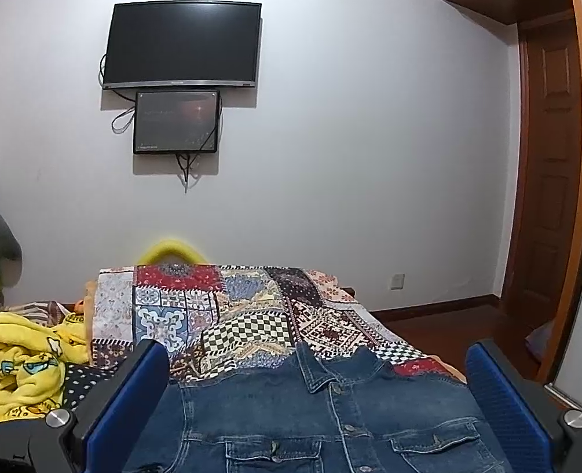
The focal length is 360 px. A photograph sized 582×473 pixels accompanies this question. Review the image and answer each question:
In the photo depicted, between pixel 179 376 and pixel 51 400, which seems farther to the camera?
pixel 179 376

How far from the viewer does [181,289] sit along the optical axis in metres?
0.901

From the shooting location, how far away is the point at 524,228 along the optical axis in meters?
1.941

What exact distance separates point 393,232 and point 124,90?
5.218 feet

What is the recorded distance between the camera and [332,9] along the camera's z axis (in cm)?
158.1

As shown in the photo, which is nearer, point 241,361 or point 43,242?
point 241,361

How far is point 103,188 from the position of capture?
1508 millimetres

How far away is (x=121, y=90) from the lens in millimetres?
1430

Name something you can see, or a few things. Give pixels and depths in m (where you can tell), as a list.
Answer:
- multicoloured patchwork quilt (224,309)
- crumpled yellow cartoon-print blanket (21,373)
- blue denim button-front jacket (328,471): 0.369 m

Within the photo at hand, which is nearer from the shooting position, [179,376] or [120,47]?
[179,376]

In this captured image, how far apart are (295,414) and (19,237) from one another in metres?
1.689

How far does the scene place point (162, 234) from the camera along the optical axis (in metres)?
1.634

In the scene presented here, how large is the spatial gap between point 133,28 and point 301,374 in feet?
5.216

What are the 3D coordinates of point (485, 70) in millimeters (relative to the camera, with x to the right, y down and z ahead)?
(1229, -1087, 1869)

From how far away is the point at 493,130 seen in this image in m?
1.968

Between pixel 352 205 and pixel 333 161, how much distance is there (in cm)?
25.6

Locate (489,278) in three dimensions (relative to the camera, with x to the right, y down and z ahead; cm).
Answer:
(139.3, 29.8, 222.5)

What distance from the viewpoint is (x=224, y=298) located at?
2.986 ft
